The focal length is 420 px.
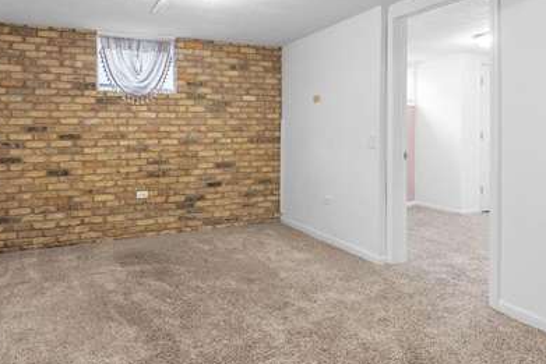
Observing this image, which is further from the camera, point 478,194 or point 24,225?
point 478,194

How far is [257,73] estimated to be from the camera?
17.7 feet

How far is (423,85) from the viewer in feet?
23.7

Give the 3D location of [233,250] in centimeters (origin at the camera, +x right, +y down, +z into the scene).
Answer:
(-42, 70, 439)

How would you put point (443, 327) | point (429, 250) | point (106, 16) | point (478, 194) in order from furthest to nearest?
point (478, 194) → point (429, 250) → point (106, 16) → point (443, 327)

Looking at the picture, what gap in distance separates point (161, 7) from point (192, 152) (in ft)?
6.17

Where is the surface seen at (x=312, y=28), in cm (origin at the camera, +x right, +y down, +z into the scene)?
(42, -171, 464)

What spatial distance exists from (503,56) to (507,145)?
0.61 metres

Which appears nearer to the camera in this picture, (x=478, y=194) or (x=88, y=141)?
(x=88, y=141)

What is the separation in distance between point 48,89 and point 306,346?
3.64 meters

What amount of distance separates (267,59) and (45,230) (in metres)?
3.40

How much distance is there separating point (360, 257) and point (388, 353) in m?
1.88

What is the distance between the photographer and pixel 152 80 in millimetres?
4691

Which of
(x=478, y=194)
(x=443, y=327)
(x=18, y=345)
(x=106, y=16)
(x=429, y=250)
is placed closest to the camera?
(x=18, y=345)

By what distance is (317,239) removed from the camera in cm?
498

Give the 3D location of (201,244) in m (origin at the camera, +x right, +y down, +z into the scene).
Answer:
(-0.80, 0.68, 4.58)

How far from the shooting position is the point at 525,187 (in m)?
2.94

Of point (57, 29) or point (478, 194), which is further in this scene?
point (478, 194)

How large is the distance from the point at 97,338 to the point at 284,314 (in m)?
1.21

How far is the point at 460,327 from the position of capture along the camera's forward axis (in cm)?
285

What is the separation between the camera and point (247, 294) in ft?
10.6

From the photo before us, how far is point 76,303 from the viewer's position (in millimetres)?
2939

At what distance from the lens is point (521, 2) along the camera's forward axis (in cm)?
286
